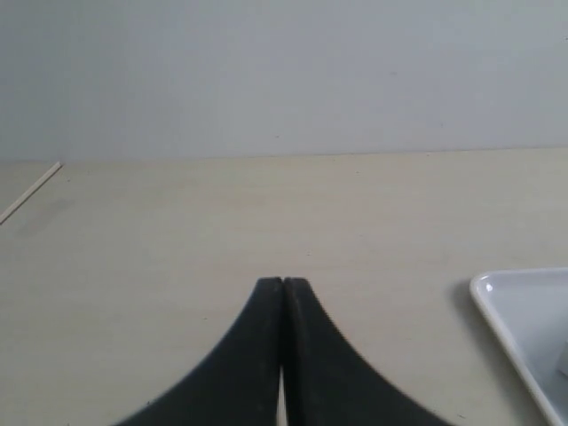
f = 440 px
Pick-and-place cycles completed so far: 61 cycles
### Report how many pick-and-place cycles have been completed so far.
61 cycles

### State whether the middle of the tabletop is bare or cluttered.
Bare

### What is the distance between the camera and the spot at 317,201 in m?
roughly 0.554 m

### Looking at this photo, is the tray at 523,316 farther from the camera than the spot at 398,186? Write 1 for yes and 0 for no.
0

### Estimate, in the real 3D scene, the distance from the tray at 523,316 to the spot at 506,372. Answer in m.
roughly 0.066 m

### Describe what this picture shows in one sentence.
A dark, pointed gripper reaches over a mostly bare light wooden tabletop, with part of a pale grey tray at the right and a plain pale wall behind.

